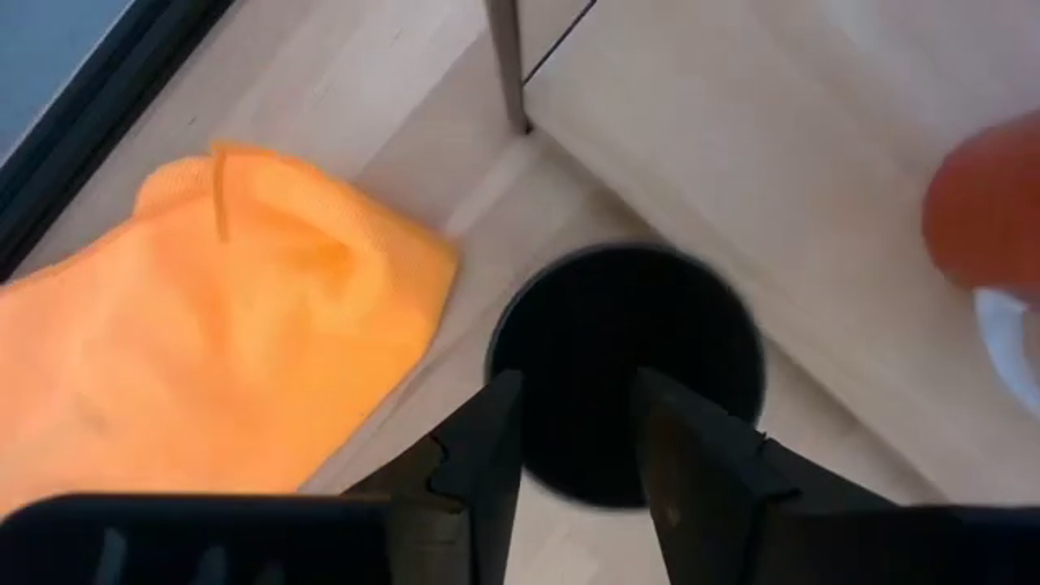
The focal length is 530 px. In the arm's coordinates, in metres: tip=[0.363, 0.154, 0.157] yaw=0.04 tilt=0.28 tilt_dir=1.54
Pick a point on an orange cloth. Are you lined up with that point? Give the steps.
Orange cloth: pixel (212, 343)
Going straight down, the gripper lands at: (545, 324)
Gap right in the image ≈ -0.162 m
Gap up in the image ≈ -0.012 m
Image right, in the arm's axes = (cos(yaw), sin(yaw)) = (cos(0.04), sin(0.04)) = (0.999, 0.040)
Image up, in the arm's axes = (-sin(yaw), cos(yaw)) = (-0.040, 0.999)
Move = gap right × image right + gap up × image up = -0.162 × (0.999, 0.040) + (-0.012) × (-0.040, 0.999) = (-0.161, -0.018) m
Target = tip + move = (0.363, 0.154) + (-0.161, -0.018) = (0.202, 0.136) m
Distance to move = √((-0.161)² + (-0.018)²) = 0.162 m
Lined up (within 0.02 m)? 0.162 ≥ 0.02, so no
